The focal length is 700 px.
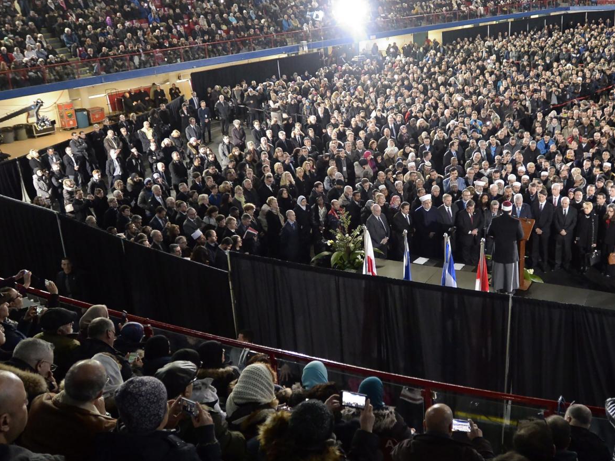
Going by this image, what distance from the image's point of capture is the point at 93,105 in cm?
2414

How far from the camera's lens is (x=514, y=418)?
22.8 ft

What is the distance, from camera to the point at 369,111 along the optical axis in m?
19.1

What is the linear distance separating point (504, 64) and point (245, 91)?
9807mm

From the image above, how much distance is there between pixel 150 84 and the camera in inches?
1017

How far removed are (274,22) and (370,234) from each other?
1861cm

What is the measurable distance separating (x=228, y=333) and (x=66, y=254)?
128 inches

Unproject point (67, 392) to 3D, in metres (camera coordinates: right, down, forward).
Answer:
(-1.14, 0.78, 3.49)

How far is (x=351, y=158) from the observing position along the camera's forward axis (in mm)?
16077

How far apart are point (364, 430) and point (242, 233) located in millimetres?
7622

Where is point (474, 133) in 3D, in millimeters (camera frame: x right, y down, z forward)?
(4136, -2397, 16827)

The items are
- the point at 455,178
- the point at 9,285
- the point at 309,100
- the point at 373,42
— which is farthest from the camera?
the point at 373,42

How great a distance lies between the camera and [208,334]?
822cm

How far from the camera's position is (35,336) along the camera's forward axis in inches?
241

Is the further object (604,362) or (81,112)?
(81,112)

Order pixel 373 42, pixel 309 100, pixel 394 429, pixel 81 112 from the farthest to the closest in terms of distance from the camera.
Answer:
pixel 373 42 → pixel 81 112 → pixel 309 100 → pixel 394 429

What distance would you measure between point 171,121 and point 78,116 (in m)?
4.54

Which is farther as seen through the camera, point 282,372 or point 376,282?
point 376,282

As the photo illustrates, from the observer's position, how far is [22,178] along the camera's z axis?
16598 millimetres

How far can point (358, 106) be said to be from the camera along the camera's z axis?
1933cm

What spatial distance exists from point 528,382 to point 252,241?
16.6 feet

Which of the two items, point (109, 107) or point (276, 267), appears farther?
point (109, 107)

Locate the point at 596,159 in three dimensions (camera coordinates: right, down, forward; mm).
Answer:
(6488, -1587, 15028)
